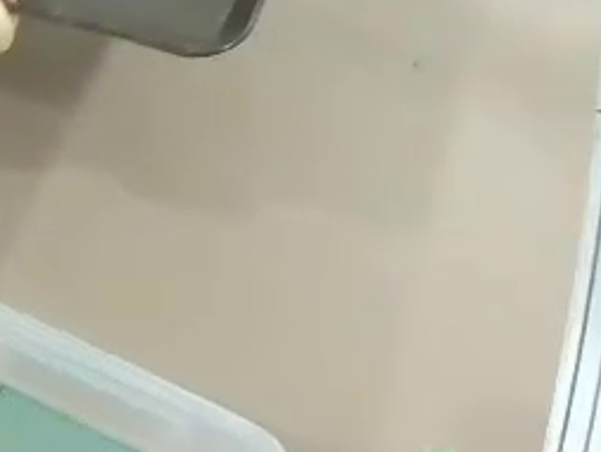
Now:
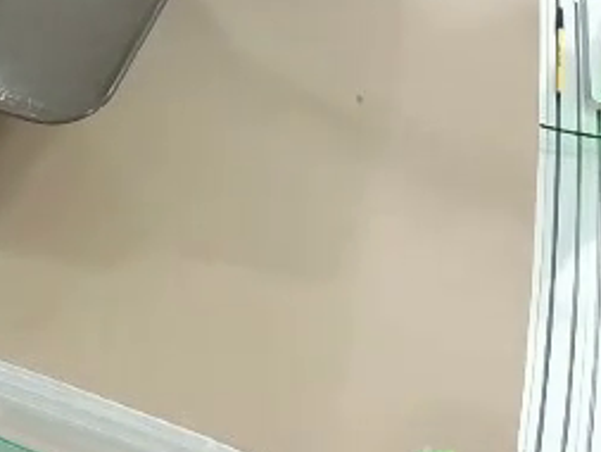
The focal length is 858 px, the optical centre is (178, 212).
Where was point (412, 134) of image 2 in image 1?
[467, 107]
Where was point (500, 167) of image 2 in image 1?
[554, 151]
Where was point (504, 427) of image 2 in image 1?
[536, 422]
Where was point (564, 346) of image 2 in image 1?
[598, 340]
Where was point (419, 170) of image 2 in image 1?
[471, 145]
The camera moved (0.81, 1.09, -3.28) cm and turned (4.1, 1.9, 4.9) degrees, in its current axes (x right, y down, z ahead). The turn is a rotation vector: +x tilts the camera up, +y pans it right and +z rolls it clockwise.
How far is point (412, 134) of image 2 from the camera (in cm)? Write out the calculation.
In image 1: (467, 107)
Lens distortion: too large to triangulate
Depth by eye: about 77.3 cm
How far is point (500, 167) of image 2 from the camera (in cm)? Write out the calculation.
In image 1: (554, 151)
Lens distortion: too large to triangulate
Depth by eye: about 76.7 cm
